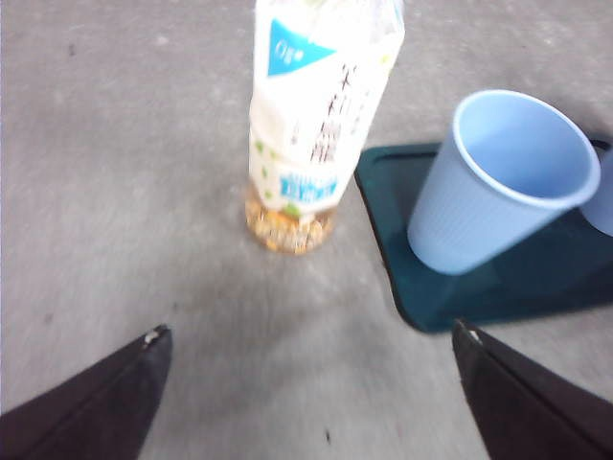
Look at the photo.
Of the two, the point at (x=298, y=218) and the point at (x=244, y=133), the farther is the point at (x=244, y=133).
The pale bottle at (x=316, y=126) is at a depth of 205 millimetres.
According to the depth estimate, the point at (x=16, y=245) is 287 millimetres from the camera.
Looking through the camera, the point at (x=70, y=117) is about 348 millimetres away.
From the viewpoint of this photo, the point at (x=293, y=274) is 308 millimetres away.
